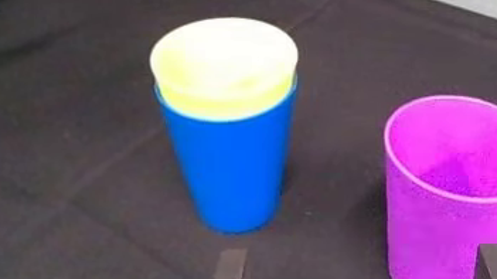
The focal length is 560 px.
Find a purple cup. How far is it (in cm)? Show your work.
Location: (467, 163)
Edges: (391, 275), (492, 104)
Size in pixels = √((492 - 391)² + (275 - 104)²) = 199 px
Actual size ≈ 8.9 cm
Distance from the camera = focal length · actual size / size in pixels = 560 · 8.9 / 199 = 25.0 cm
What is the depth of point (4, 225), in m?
0.280
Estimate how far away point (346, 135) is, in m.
0.350
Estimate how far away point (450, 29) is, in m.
0.461
